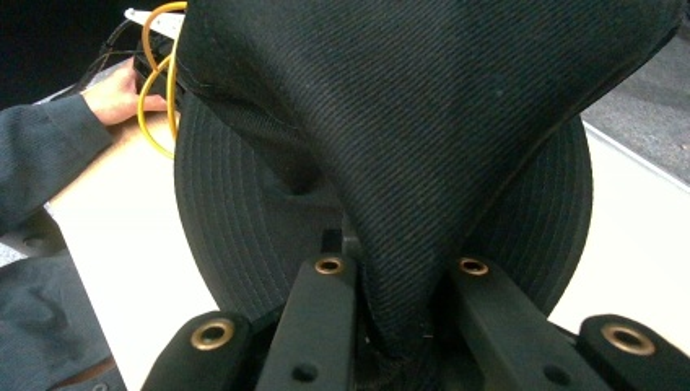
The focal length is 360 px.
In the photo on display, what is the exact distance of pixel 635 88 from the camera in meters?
1.276

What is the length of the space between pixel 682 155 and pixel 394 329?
1483 mm

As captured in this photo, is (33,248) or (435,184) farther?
(33,248)

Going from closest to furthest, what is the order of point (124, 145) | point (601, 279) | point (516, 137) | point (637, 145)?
point (516, 137), point (601, 279), point (124, 145), point (637, 145)

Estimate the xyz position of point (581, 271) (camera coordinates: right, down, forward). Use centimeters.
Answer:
(25.7, 8.3, 38.1)

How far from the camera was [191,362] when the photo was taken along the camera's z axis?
0.053 meters

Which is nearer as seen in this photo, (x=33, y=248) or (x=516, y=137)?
(x=516, y=137)

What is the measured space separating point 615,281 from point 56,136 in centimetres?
68.7

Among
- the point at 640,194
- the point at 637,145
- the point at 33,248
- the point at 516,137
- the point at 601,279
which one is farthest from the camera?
the point at 637,145

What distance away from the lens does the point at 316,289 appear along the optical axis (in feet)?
0.230

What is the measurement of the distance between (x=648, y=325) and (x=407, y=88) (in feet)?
1.420

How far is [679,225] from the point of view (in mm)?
397

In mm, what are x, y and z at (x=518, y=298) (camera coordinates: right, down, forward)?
(33, 20, 67)

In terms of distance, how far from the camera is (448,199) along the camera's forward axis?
65mm

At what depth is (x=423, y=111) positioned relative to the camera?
65mm

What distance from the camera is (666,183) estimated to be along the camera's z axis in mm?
425

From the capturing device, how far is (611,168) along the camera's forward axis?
1.444ft

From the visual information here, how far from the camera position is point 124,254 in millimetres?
434

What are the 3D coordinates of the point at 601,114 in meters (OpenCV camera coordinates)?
(0.902, -0.282, 1.233)

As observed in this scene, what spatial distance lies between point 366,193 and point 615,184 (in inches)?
19.22

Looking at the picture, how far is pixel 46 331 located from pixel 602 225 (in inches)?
25.33

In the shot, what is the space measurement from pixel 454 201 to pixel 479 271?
22 mm
